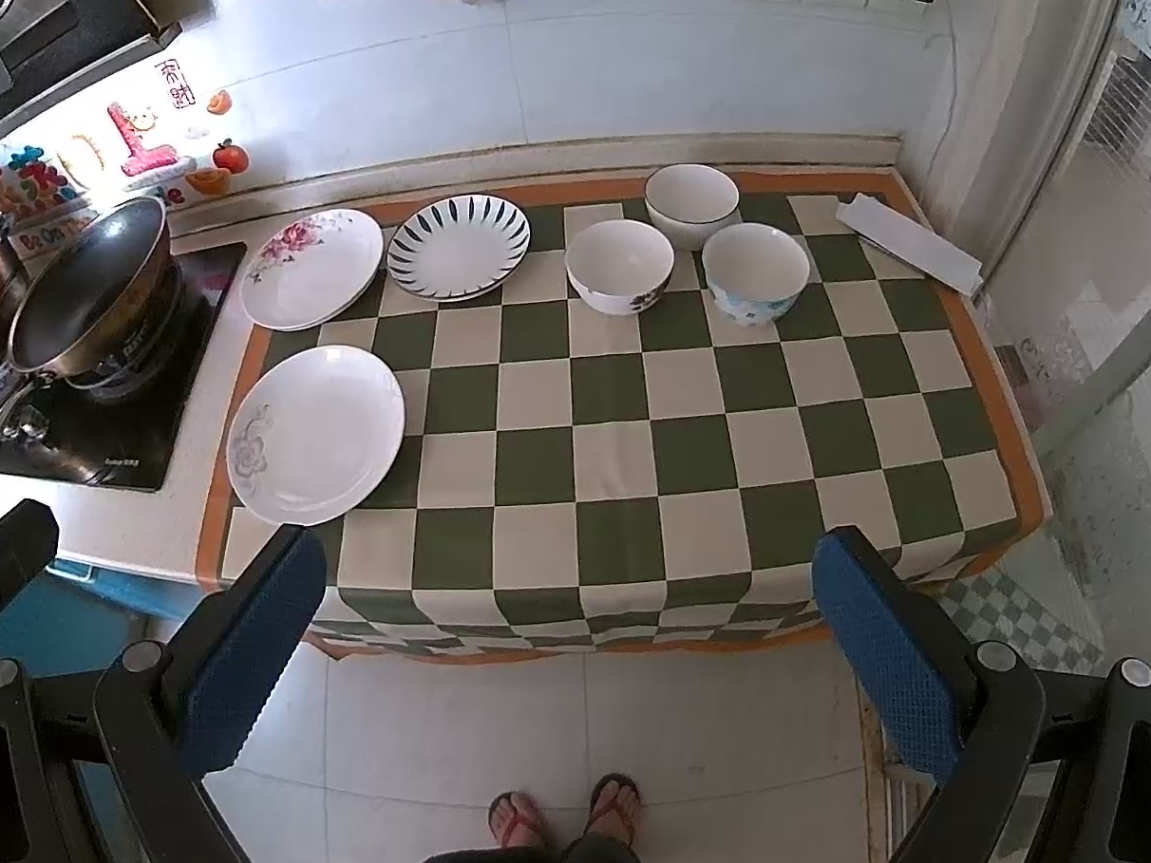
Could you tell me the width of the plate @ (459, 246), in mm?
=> 182 mm.
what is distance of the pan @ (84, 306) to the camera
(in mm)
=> 656 mm.
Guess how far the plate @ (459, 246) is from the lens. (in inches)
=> 29.0 in.
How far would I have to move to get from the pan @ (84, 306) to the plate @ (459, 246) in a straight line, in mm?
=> 593 mm.
